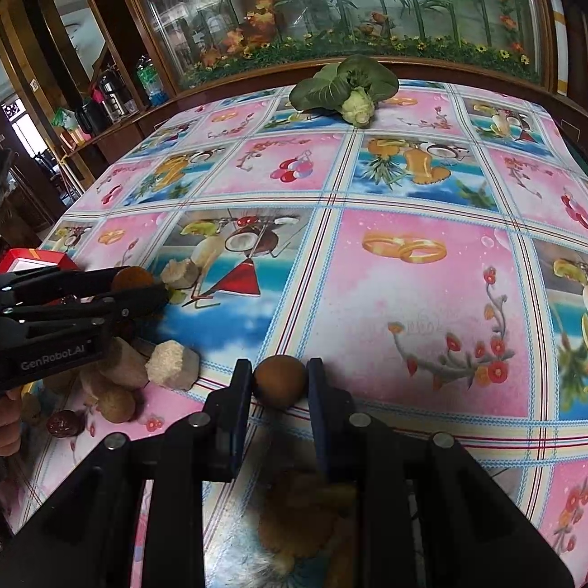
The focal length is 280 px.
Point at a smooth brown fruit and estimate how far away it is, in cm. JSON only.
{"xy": [280, 381], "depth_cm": 10.7}
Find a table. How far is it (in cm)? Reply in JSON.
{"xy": [416, 294], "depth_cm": 13.6}
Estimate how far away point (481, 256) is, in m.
0.14
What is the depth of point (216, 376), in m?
0.14
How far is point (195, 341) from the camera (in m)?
0.16
